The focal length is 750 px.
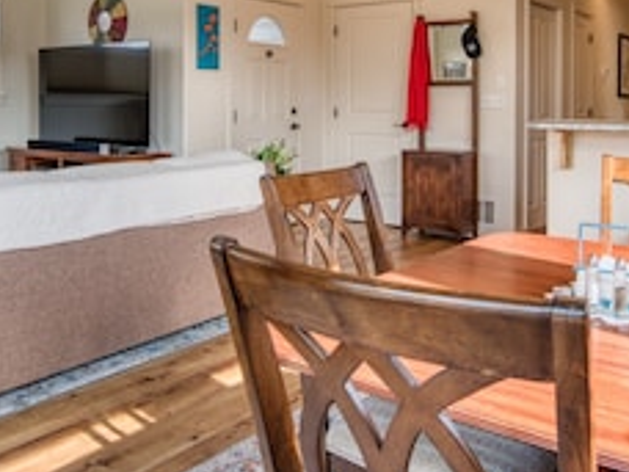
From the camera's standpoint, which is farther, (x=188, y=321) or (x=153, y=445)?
(x=188, y=321)

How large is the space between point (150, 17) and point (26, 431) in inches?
158

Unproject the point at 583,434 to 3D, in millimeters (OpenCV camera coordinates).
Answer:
(231, 167, 708)

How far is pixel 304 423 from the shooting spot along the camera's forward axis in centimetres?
96

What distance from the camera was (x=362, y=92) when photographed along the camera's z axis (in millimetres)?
6954

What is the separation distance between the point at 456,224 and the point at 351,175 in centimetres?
425

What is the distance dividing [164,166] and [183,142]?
2.59 meters

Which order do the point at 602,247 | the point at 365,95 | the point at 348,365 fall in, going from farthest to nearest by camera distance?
1. the point at 365,95
2. the point at 602,247
3. the point at 348,365

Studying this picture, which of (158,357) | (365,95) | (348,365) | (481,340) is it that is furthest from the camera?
(365,95)

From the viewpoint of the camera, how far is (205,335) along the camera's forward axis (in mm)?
3645

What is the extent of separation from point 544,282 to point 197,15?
4.50m

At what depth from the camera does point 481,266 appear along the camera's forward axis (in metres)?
1.96

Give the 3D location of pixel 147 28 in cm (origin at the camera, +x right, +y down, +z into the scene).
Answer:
(-138, -170, 583)

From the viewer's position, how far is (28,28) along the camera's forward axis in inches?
254

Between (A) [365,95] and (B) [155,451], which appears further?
(A) [365,95]

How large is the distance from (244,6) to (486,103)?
222cm

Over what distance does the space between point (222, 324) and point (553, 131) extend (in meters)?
2.05

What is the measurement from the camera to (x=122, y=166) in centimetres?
317

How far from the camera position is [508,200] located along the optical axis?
251 inches

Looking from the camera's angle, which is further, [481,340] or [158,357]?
[158,357]

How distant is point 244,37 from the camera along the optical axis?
20.2 ft

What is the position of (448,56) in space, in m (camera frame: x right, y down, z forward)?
(1.14, -1.59, 6.45)

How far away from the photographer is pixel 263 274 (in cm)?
83
